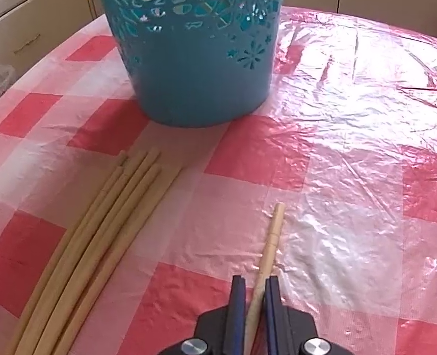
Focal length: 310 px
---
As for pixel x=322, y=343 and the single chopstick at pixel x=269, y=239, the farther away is the single chopstick at pixel x=269, y=239.
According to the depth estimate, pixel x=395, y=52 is 257 mm from the camera.
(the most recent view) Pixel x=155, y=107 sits 201 mm from the camera.
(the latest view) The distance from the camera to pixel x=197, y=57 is 162 mm.
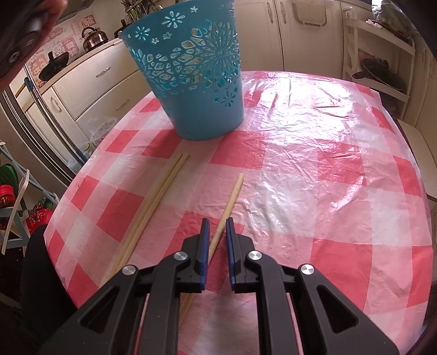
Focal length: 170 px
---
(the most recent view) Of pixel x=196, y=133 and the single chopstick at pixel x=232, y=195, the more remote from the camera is pixel x=196, y=133.
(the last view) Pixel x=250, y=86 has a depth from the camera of 268 mm.
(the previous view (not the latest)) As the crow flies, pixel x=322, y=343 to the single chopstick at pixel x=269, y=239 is 72 mm.
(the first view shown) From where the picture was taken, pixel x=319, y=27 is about 297 mm away.
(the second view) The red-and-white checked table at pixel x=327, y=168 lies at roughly 138 mm from the camera.
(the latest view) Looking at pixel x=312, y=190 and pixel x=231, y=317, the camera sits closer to pixel x=231, y=317.
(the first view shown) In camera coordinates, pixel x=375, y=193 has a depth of 154 mm.
